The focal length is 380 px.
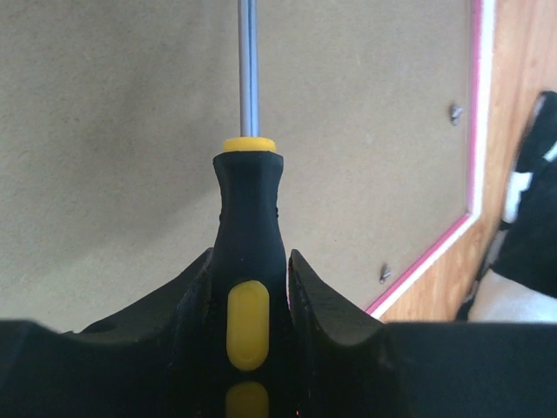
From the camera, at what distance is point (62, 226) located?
0.471 feet

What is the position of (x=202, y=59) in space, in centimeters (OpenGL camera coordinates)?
(-3.1, 6.0, -14.8)

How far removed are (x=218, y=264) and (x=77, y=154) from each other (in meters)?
0.071

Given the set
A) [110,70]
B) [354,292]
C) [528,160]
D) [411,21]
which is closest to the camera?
[110,70]

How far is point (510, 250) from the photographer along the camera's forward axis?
0.439 metres

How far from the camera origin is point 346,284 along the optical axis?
289 mm

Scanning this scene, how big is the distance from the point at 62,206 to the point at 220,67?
0.275 ft

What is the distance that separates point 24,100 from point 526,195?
1.541 ft

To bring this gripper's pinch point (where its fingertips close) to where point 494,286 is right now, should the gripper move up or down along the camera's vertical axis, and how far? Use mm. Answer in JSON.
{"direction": "down", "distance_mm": 75}

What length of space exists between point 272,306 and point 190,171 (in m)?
0.083

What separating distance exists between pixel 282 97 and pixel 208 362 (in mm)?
123

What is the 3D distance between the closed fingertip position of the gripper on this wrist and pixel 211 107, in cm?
6.6

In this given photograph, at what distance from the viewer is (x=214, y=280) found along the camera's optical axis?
0.111 meters

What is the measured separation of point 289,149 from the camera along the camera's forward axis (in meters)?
0.195

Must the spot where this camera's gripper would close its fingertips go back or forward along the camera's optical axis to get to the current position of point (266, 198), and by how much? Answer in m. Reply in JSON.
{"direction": "back", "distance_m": 0.032}

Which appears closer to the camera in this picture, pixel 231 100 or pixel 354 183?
pixel 231 100

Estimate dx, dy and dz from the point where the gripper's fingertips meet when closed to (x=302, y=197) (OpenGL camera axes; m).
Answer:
(0.024, 0.025, -0.068)

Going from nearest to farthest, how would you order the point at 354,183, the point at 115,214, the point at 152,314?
the point at 152,314 → the point at 115,214 → the point at 354,183

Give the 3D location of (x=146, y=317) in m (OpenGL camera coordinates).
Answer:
(-0.028, -0.023, -0.080)

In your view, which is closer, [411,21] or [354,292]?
[411,21]

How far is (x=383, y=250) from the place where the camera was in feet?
0.986

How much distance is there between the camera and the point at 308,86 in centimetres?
18.5

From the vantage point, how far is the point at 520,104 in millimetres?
358

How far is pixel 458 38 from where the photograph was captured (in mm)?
240

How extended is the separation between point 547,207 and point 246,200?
0.415m

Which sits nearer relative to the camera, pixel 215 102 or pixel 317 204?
pixel 215 102

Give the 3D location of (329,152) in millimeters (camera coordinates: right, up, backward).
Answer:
(29, 32, -214)
